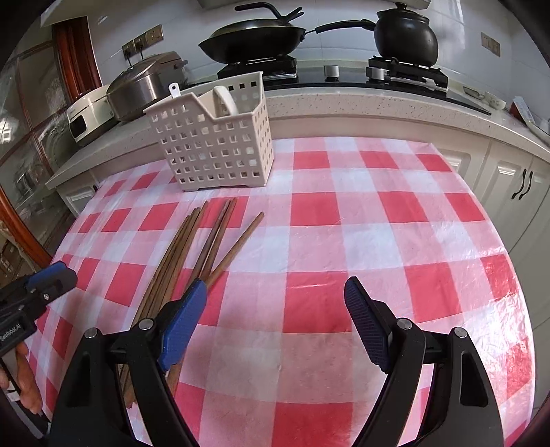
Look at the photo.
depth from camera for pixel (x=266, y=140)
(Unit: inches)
11.0
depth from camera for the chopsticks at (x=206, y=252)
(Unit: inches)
8.7
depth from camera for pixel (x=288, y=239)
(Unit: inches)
8.7
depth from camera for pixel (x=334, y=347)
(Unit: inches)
5.5
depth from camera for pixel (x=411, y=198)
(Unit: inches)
9.3
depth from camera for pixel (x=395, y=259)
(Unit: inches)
7.2
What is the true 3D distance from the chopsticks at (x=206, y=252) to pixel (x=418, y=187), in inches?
11.5
